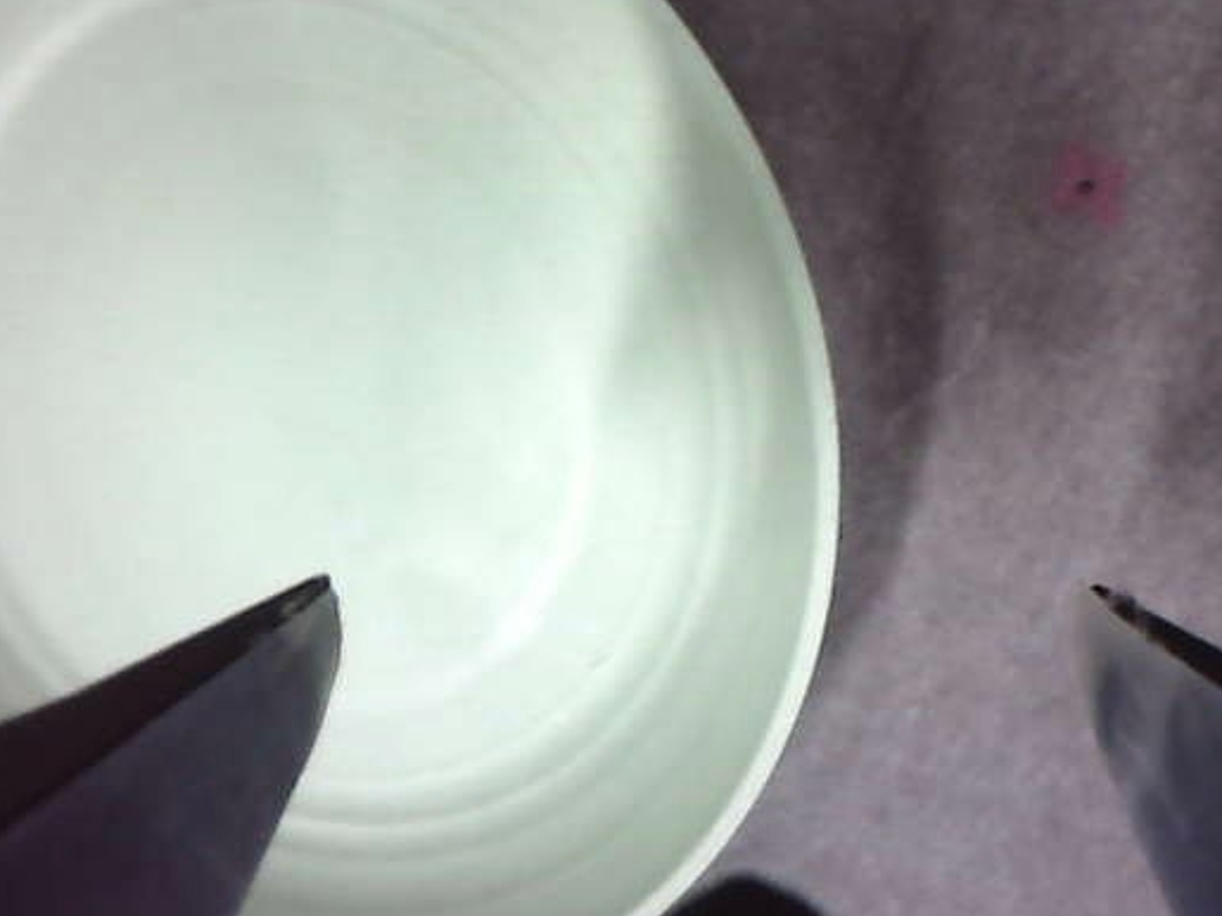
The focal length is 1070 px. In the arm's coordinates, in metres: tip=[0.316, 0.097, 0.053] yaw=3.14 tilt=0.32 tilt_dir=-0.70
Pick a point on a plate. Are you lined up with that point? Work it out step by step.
Plate: at (380, 269)
Where the gripper would land: (794, 514)
Gap right in the image: about -0.074 m
Gap up in the image: about 0.039 m
Image right, in the arm's axes = (cos(yaw), sin(yaw)) = (cos(3.14), sin(3.14)) = (-1.000, 0.002)
Image up, in the arm's axes = (-sin(yaw), cos(yaw)) = (-0.002, -1.000)
Move = gap right * image right + gap up * image up = -0.074 * (-1.000, 0.002) + 0.039 * (-0.002, -1.000) = (0.074, -0.039) m
Goal = tip + move = (0.316, 0.097) + (0.074, -0.039) = (0.390, 0.058) m
Length of the move = sqrt(0.074^2 + (-0.039)^2) = 0.084 m
Lined up (within 0.02 m)? 0.084 >= 0.02, so no
